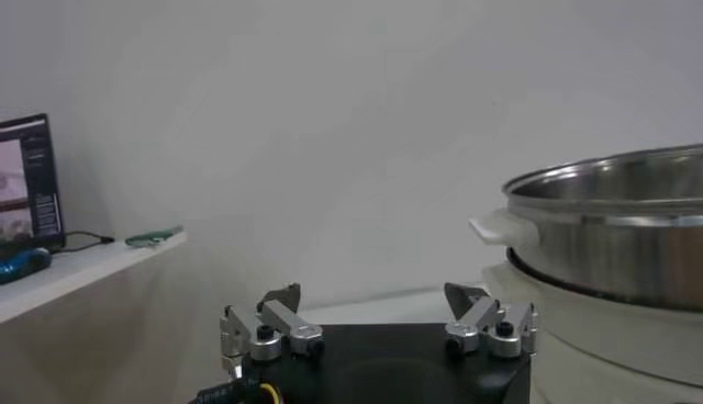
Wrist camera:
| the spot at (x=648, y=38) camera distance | 59 cm |
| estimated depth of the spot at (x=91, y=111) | 71 cm |
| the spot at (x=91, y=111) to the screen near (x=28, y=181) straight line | 17 cm |
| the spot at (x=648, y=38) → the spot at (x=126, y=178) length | 98 cm |
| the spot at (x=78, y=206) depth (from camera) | 74 cm |
